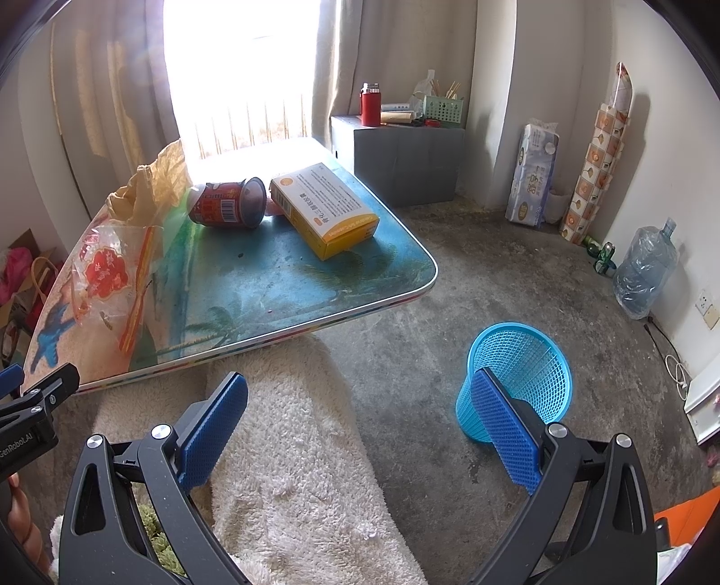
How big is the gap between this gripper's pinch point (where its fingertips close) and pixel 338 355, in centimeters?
62.3

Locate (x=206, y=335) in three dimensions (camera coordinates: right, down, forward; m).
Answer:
(-0.134, 0.033, 0.218)

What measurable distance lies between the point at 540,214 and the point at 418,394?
1137 millimetres

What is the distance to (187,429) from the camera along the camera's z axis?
65 mm

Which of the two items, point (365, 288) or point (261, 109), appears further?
point (261, 109)

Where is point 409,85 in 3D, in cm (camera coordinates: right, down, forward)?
(25.6, -103.9, 105.0)

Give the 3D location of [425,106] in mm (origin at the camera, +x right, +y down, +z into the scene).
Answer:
(308, -859, 1006)

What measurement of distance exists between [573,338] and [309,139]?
3.428ft

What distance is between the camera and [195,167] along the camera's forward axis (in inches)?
21.01

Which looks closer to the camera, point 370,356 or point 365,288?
point 365,288

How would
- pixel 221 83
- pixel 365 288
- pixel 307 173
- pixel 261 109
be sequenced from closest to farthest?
pixel 365 288 < pixel 307 173 < pixel 221 83 < pixel 261 109

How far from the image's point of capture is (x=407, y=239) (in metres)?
0.309

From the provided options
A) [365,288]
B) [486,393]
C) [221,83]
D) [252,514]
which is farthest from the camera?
[221,83]

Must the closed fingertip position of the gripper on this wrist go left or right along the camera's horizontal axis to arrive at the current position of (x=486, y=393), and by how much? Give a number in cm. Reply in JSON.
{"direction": "right", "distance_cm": 4.7}

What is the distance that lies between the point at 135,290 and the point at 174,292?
5.5cm

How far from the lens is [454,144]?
1.097m

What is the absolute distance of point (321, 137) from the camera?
1.263 m

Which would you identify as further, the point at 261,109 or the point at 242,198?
the point at 261,109

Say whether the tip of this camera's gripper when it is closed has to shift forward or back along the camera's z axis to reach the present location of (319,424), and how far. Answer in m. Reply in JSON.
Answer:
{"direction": "forward", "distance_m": 0.072}

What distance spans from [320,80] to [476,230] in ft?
3.394

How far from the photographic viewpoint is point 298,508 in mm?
147

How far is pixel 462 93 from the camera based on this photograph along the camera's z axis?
104.7cm

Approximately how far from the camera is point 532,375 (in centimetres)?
54.5

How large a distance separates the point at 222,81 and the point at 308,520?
1471mm

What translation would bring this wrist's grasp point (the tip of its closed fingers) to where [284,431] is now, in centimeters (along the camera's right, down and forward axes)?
(-5.6, 6.4, 5.6)

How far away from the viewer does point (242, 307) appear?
0.240 meters

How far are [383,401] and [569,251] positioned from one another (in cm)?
120.7
